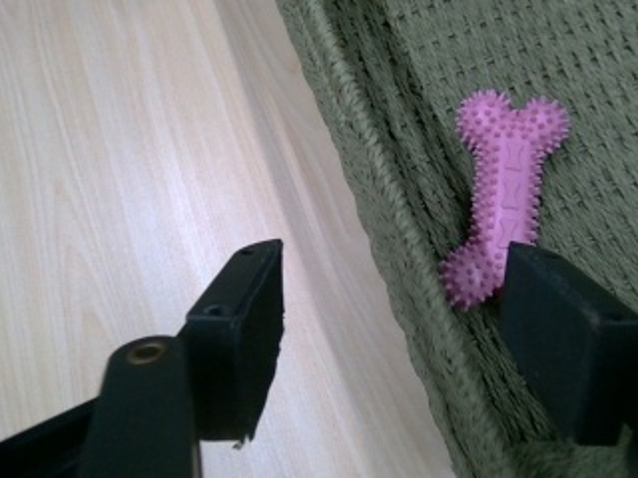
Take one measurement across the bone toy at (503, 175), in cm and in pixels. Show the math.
Real size ≈ 10.1 cm
Endpoints: (483, 300), (515, 108)
Apparent size = √((515 − 483)² + (300 − 108)²) = 195 px
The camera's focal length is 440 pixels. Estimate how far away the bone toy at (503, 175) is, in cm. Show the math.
Depth = focal length × real size ÷ apparent size = 440 × 10.1 ÷ 195 = 22.8 cm
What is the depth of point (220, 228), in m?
0.257
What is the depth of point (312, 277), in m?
0.247
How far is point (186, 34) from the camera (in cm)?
28.9
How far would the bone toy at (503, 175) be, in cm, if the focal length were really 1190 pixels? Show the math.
Depth = focal length × real size ÷ apparent size = 1190 × 10.1 ÷ 195 = 61.6 cm
